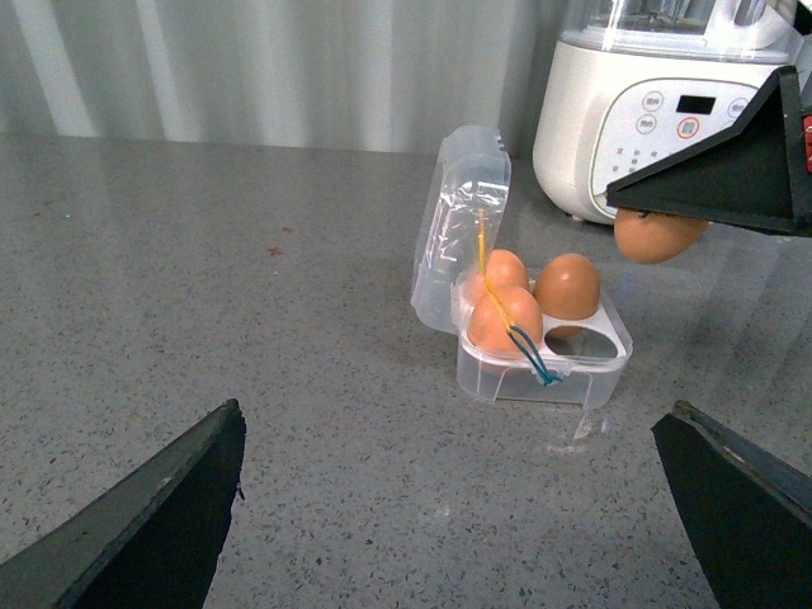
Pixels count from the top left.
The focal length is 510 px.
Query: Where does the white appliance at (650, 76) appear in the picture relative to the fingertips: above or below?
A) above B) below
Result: A
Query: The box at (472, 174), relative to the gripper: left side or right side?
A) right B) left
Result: A
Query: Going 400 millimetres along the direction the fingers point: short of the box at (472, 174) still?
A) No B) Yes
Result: A
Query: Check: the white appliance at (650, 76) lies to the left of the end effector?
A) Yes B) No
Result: B
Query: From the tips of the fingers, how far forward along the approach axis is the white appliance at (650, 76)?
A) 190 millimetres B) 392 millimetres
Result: B
